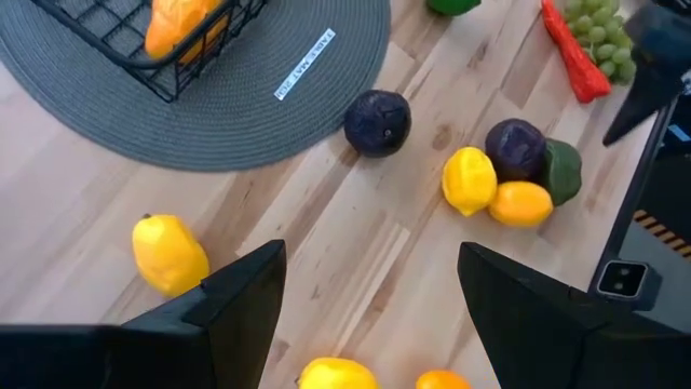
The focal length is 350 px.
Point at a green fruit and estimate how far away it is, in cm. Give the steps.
Pixel: (559, 178)
Edge pixels: (556, 205), (567, 144)
Size in the image = sqrt((567 - 556)**2 + (205 - 144)**2) = 62 px
Real size ~ 6.8 cm
Depth = focal length * real size / size in the image = 350 * 6.8 / 62 = 38.4 cm
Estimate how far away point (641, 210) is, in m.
0.452
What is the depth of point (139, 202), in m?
0.296
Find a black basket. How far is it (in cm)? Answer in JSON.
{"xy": [109, 22], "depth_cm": 30.6}
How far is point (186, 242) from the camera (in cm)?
26.7
